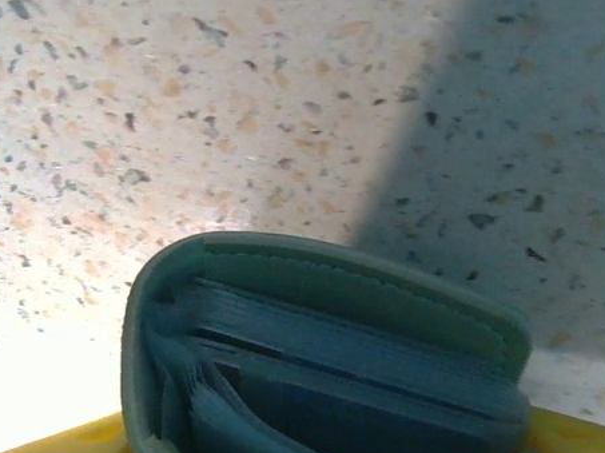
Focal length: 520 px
Query: depth from camera for the surface at column 342, row 47
I need it in cm.
Result: ~8.9 centimeters
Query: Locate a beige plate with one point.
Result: I don't see a beige plate.
Query: Give a pixel on the card holder, and its distance along the optical axis in cm.
Result: column 323, row 421, 7.7 centimeters
